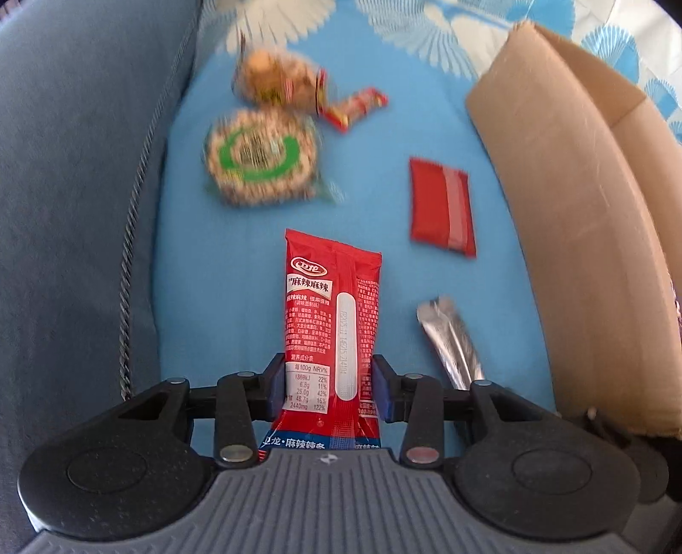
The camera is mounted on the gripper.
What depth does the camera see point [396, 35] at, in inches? Approximately 11.6 inches
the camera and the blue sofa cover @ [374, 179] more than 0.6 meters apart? No
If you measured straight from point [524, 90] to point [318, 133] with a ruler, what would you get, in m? Approximately 0.183 meters
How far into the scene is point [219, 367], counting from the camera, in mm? Approximately 187 millimeters
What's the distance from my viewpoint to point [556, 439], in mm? Approximately 56 millimeters
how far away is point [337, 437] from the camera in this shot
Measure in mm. Approximately 126 millimeters
